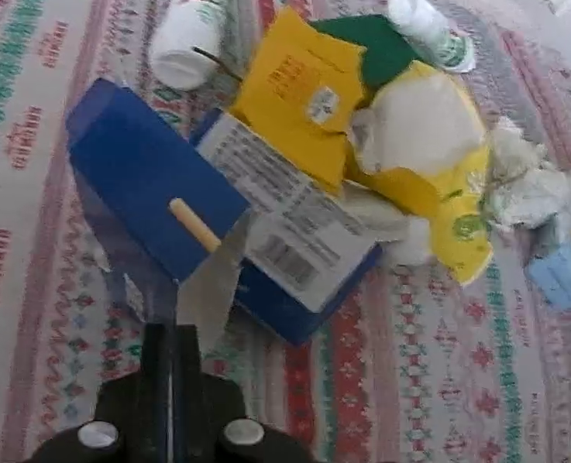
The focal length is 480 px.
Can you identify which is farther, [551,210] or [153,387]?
[551,210]

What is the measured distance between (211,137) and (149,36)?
0.124 metres

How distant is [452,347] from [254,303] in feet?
0.432

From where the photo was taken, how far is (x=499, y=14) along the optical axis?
519mm

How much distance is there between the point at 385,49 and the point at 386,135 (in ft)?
0.242

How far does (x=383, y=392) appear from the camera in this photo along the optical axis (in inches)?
8.74

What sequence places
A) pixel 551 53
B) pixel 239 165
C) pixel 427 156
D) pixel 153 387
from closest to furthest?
pixel 153 387, pixel 239 165, pixel 427 156, pixel 551 53

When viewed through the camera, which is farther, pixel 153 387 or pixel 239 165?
pixel 239 165

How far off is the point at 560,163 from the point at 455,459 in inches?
12.53

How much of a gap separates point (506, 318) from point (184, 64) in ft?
0.812

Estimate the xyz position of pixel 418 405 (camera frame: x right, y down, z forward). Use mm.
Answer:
(72, 87, 228)

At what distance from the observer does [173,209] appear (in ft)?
0.368

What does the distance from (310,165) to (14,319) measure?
143 millimetres

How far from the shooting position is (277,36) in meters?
0.252

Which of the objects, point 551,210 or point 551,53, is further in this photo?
point 551,53

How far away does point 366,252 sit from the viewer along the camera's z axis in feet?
0.628

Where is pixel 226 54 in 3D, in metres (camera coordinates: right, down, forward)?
(-0.033, -0.109, 0.280)

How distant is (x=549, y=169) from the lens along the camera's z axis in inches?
12.40

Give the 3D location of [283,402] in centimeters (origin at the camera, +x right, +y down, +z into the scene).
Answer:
(0.1, 7.4, 19.8)

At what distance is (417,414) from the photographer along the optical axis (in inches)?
8.85

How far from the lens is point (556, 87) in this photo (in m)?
0.496

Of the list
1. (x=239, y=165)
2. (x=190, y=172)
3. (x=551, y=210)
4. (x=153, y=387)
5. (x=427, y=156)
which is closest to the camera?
(x=153, y=387)

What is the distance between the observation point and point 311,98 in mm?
241
